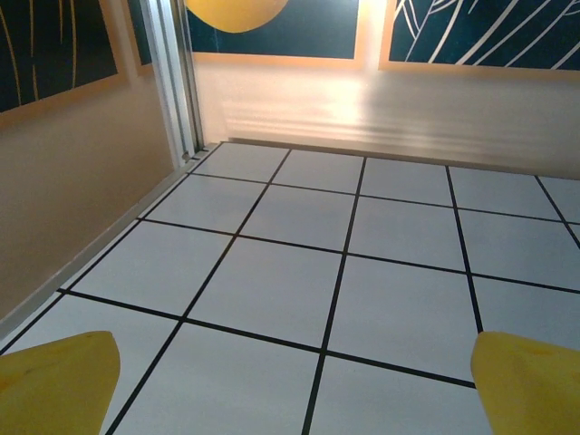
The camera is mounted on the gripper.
Is it the spot at pixel [203, 307] or the spot at pixel [318, 144] that's closer to the camera? The spot at pixel [203, 307]
Which is closer: the spot at pixel [507, 314], the spot at pixel [188, 378]? The spot at pixel [188, 378]
Distance from camera: which is greater, the spot at pixel [344, 323] or the spot at pixel [337, 265]? The spot at pixel [337, 265]
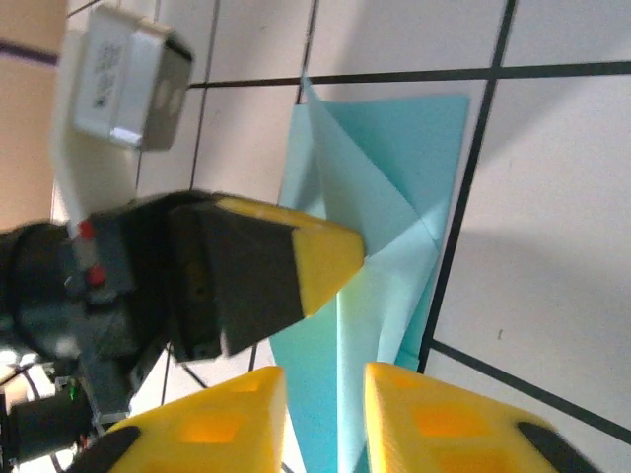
Is it the spot at pixel [71, 410] or the spot at pixel [350, 45] that's closer to the camera? The spot at pixel [350, 45]
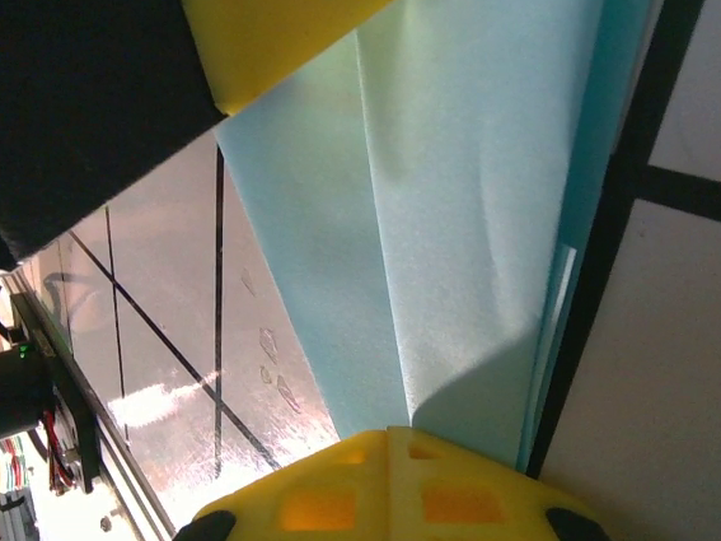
Is it the spot at pixel [510, 353] or the spot at pixel [314, 307] that's closer to the camera? The spot at pixel [510, 353]
